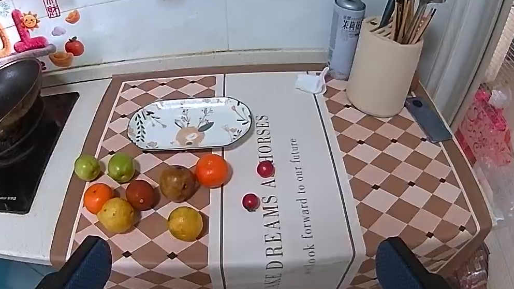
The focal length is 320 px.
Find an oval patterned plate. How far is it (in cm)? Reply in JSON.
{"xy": [197, 121], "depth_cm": 72.0}
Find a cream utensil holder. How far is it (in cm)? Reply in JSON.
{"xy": [384, 65], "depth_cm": 62.2}
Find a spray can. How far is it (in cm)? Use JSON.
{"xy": [349, 11], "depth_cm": 67.5}
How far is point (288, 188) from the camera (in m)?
0.60
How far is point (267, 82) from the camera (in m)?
0.82
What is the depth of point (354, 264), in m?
0.52
